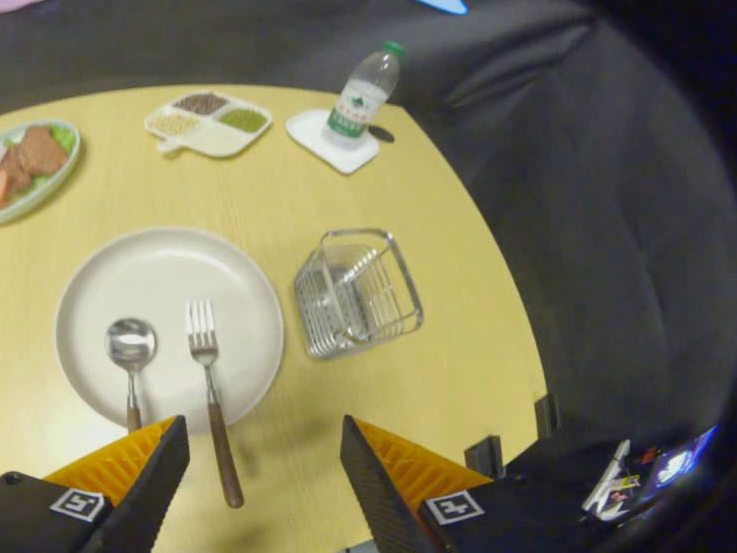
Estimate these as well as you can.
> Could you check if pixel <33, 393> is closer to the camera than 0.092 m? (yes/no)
No.
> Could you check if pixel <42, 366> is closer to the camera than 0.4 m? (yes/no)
Yes.
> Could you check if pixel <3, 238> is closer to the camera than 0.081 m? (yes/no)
No.
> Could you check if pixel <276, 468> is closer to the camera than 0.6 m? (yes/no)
Yes.
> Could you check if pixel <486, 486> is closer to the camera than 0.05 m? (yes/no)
No.
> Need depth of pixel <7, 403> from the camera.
5.2 in.
